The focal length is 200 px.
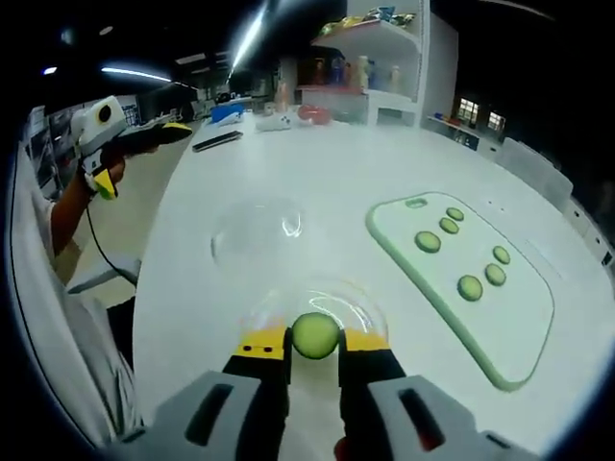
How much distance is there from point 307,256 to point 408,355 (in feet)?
0.423

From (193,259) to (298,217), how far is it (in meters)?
0.132

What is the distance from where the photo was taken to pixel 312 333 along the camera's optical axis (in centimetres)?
10.9

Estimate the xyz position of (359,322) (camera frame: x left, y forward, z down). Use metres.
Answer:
(-0.032, 0.144, 0.070)

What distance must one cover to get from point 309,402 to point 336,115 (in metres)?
0.926

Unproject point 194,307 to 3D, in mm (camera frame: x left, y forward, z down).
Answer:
(107, 143, 66)

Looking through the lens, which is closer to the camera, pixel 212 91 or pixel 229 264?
pixel 229 264

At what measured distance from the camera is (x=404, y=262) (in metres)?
0.187

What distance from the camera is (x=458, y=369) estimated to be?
0.335 ft

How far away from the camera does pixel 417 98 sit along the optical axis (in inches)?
31.00

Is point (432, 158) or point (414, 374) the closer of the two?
point (414, 374)

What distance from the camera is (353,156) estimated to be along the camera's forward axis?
422mm

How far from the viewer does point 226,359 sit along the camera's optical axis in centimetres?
11.4

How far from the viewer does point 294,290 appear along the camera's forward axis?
0.544 ft

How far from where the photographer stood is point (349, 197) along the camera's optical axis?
0.284m

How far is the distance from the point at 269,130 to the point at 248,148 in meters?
0.210

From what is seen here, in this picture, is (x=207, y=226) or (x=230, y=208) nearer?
(x=207, y=226)

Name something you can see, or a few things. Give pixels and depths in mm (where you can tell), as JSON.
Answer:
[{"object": "lid", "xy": [258, 233], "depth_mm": 220}, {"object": "green board", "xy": [524, 317]}, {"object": "open petri dish", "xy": [317, 299], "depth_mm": 160}]
